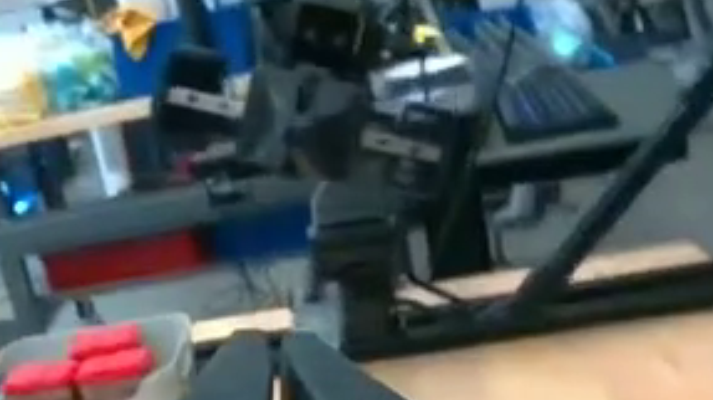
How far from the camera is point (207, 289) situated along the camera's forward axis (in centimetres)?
250.5

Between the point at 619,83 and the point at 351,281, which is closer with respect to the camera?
the point at 351,281

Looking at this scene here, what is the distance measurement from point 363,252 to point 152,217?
5.703 ft

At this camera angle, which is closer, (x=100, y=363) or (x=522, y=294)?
(x=100, y=363)

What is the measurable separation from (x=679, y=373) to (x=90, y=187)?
2.281 meters

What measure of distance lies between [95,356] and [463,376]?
335 millimetres

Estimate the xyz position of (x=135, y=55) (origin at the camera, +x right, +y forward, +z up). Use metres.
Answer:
(-0.663, 2.357, 0.432)

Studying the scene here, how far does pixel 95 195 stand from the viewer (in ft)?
8.667

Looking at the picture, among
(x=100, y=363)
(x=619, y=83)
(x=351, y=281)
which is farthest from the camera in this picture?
(x=619, y=83)

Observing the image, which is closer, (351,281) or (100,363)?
(100,363)

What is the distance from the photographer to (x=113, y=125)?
2326 mm

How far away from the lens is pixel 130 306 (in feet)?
10.312

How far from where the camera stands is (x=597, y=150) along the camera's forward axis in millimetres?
1231

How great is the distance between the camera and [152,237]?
2448 mm

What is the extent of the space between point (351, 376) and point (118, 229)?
245.2cm

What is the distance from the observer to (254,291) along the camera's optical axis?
96.76 inches

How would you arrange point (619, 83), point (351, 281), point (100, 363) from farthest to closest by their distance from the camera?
1. point (619, 83)
2. point (351, 281)
3. point (100, 363)

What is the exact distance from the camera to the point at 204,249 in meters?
2.438

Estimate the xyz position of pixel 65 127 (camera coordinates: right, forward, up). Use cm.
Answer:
(-85.2, 226.8, 21.4)

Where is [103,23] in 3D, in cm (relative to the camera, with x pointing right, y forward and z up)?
(-77.9, 240.7, 54.5)

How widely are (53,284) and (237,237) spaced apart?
2.196 feet

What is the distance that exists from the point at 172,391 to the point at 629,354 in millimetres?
395

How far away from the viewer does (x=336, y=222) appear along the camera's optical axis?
765 mm
